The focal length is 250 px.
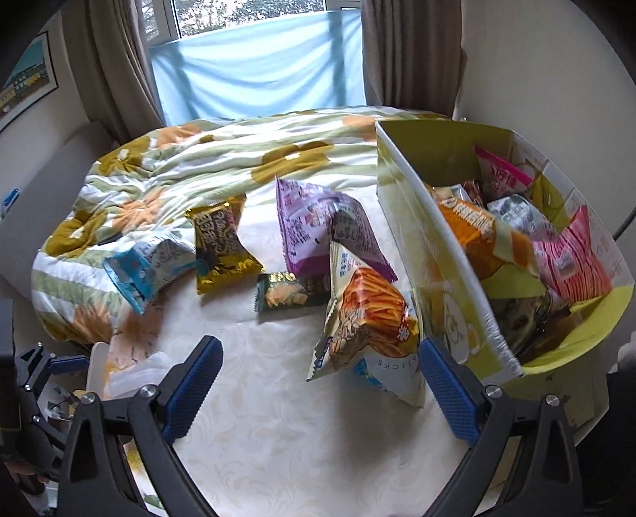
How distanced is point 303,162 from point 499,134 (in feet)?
1.935

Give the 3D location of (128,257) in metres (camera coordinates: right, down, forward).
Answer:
(-0.241, -0.018, 0.240)

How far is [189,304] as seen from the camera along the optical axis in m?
0.276

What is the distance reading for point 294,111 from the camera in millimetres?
1179

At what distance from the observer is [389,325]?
157mm

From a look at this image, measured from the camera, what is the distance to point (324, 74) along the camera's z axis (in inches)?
42.78

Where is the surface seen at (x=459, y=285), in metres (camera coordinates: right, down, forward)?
(0.089, 0.009, 0.135)

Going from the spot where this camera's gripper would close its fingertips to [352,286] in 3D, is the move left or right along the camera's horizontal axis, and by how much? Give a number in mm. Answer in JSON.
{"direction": "right", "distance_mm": 25}

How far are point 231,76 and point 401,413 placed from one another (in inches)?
64.50

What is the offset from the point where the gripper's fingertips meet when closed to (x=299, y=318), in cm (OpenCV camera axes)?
(-2.2, 1.3, 12.6)

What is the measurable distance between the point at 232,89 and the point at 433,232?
153.5 centimetres

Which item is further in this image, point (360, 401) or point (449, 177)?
point (449, 177)

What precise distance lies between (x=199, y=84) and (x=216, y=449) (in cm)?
166.7

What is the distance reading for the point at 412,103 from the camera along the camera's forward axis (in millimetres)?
1115

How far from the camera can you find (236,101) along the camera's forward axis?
45.65 inches

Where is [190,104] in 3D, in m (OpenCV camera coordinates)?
(-0.804, -1.048, 1.101)

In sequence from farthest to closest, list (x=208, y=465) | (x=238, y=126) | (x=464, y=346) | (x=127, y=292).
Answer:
(x=238, y=126), (x=127, y=292), (x=208, y=465), (x=464, y=346)

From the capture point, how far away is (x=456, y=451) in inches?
6.05

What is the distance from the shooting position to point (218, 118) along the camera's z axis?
3.597 ft

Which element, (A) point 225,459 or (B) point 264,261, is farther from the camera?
(B) point 264,261

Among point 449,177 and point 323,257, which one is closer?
point 323,257

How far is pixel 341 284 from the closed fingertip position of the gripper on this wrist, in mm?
65

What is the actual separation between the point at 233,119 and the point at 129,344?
1305 mm

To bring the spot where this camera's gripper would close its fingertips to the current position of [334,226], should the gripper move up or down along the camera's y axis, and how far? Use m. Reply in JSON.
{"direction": "up", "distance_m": 0.077}

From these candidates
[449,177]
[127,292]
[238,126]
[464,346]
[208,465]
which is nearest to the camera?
[464,346]

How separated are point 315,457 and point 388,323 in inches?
5.63

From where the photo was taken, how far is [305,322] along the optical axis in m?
0.252
